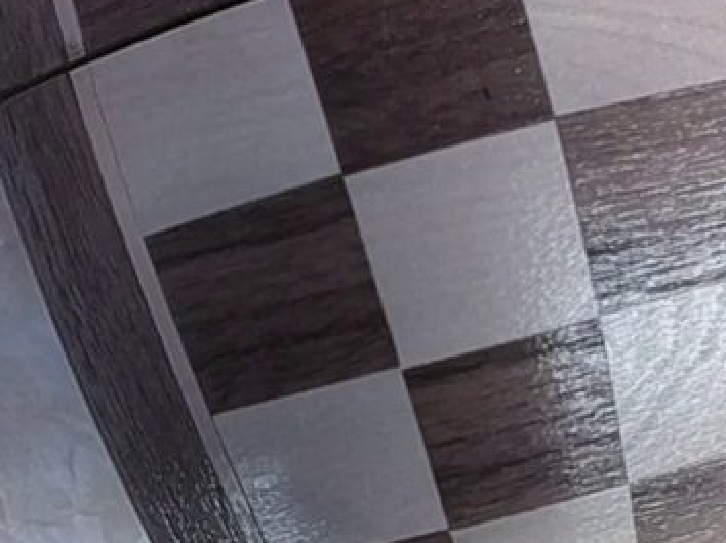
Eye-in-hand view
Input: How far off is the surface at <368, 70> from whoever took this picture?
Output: ~9.8 cm
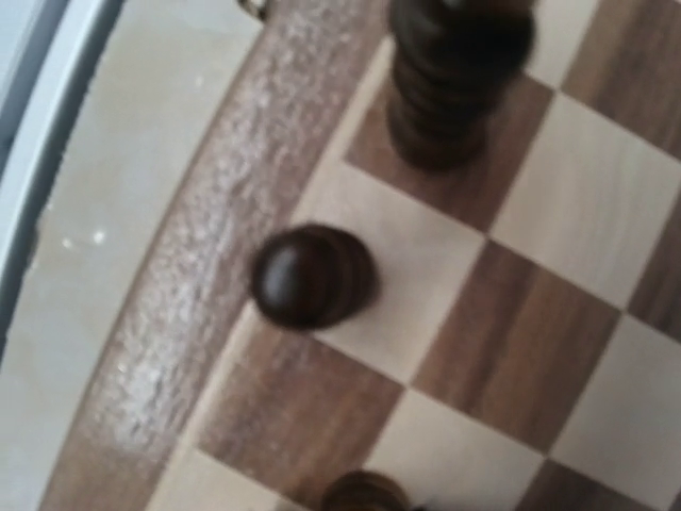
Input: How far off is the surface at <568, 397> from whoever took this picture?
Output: ~9.4 cm
